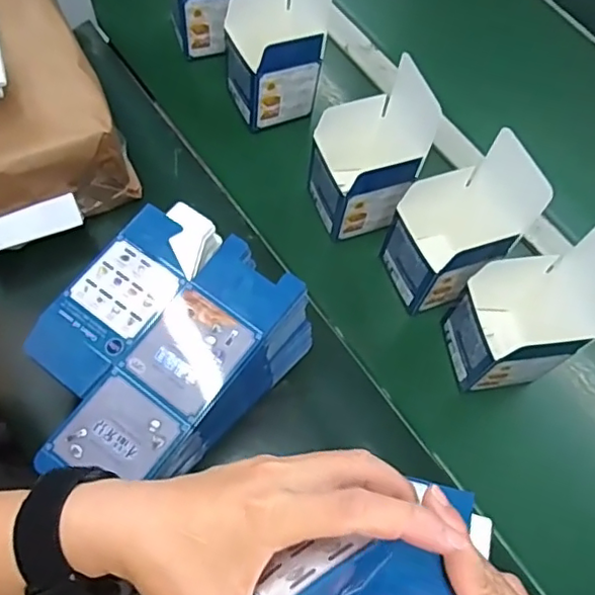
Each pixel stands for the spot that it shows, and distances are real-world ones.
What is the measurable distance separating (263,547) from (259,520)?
0.01 meters

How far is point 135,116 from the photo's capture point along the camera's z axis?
0.71 m

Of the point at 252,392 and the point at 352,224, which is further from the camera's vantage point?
the point at 352,224

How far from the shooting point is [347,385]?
1.988ft

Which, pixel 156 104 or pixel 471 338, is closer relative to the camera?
pixel 471 338

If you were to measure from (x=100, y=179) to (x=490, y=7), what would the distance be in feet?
1.88

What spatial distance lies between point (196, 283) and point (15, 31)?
0.36 m

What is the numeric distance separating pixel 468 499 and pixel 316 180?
361 millimetres

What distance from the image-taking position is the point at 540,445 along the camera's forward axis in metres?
0.62

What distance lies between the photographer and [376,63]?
76.7 centimetres

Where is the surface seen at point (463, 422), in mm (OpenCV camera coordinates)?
(177, 133, 641)

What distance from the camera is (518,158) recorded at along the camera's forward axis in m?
0.53

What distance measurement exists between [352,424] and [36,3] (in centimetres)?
55.4

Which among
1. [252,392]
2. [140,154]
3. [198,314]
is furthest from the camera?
[140,154]

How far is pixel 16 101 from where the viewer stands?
23.49 inches

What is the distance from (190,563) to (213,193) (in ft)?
1.63

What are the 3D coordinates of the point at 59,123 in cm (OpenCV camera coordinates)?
(-22.9, -16.7, 57.7)

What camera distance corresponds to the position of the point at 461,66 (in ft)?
2.62

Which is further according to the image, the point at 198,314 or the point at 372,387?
the point at 372,387

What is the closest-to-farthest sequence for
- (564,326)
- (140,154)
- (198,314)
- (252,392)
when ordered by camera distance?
(198,314) < (252,392) < (564,326) < (140,154)

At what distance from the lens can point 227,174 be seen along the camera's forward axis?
704mm

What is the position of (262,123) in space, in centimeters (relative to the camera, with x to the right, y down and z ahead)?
(-4.2, -20.6, 71.7)

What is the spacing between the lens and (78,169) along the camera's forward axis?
590 millimetres
